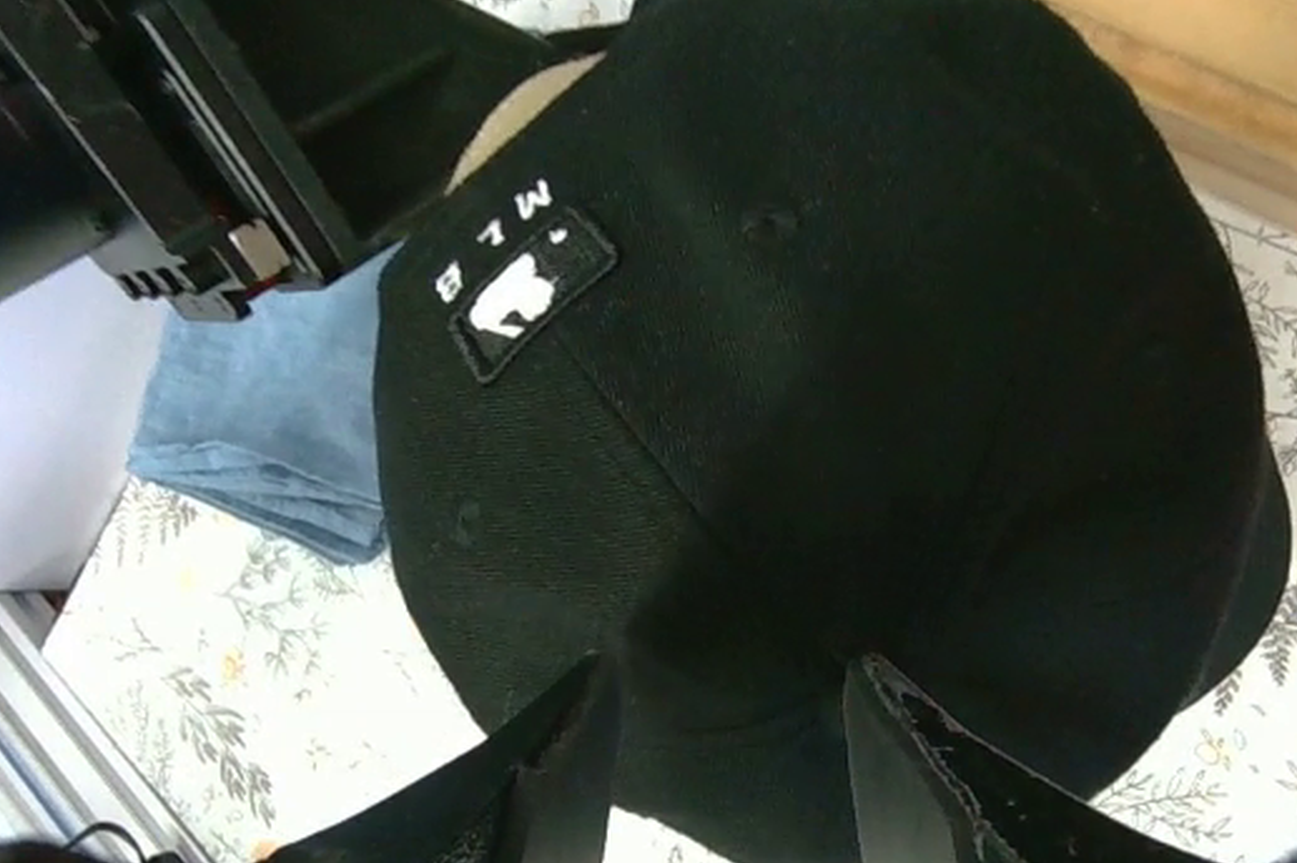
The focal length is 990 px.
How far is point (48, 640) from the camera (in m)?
0.57
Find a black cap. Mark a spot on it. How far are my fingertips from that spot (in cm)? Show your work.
Where the fingertips would meet: at (732, 666), depth ≈ 14.9 cm
Black cap: at (831, 382), depth ≈ 14.6 cm
Forward = object depth - fingertip depth = 14.6 - 14.9 = -0.3 cm
Right of the fingertips ≈ 1.5 cm
Down from the fingertips ≈ -4.2 cm
Total distance = sqrt(forward^2 + right^2 + down^2) = sqrt((-0.3)^2 + 1.5^2 + (-4.2)^2) = 4.5 cm
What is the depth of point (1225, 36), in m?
0.34
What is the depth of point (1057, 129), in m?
0.16
